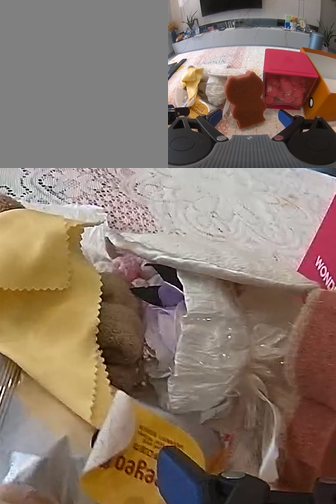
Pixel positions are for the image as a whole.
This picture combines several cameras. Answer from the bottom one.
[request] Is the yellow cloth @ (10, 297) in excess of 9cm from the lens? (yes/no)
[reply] Yes
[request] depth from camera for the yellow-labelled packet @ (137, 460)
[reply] ~18.4cm
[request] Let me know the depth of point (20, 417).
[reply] ~18.5cm
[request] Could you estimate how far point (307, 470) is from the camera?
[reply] ~22.4cm
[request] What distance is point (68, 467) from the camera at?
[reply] ~17.3cm
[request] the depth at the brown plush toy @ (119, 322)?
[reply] ~21.7cm
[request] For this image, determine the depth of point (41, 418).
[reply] ~18.3cm
